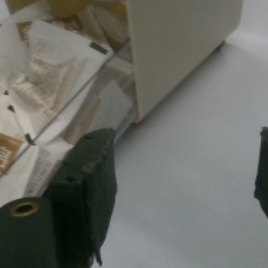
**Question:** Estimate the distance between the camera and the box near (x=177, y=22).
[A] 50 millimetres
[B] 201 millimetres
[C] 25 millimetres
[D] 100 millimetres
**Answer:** B

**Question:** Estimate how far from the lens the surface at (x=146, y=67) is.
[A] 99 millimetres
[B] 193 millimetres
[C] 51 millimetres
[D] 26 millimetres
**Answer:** B

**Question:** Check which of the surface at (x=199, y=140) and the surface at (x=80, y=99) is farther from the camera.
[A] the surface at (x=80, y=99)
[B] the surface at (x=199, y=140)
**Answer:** B

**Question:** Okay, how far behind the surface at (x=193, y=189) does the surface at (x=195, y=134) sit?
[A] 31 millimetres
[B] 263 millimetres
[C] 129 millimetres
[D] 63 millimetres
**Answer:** A

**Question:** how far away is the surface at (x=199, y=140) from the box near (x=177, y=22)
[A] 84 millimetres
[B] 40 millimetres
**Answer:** A

